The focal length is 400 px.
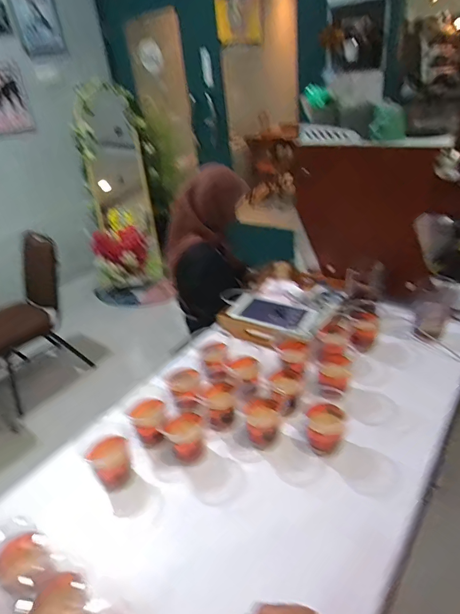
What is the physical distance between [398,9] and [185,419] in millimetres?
2290

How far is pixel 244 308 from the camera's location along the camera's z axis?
1.071 m

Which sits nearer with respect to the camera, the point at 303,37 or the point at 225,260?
the point at 225,260

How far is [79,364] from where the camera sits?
249.9 cm

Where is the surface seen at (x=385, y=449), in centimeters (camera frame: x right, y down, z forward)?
(28.6, 26.2, 73.7)

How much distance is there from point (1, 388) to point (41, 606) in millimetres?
1845

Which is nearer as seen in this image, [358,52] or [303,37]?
[358,52]

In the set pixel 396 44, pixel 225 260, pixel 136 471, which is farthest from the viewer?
pixel 396 44

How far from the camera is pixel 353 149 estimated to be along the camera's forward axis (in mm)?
1028

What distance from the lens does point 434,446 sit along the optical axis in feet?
2.501

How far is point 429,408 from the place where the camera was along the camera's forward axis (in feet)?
2.709

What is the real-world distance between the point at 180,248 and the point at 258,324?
567 mm

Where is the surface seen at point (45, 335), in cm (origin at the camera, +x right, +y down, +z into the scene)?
(-114.2, 17.4, 245.5)

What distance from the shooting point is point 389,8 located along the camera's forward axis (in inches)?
77.61

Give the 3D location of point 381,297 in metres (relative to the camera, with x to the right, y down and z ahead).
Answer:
(0.387, -0.025, 1.025)

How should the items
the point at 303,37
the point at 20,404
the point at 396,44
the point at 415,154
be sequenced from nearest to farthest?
the point at 415,154 → the point at 396,44 → the point at 20,404 → the point at 303,37

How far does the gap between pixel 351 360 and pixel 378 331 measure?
0.138m

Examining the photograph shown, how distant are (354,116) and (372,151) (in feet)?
0.325

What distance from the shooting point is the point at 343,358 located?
0.859m

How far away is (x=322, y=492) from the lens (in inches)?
27.25

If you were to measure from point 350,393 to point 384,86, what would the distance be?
1.855m

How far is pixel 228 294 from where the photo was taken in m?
1.106

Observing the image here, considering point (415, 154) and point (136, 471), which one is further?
point (415, 154)
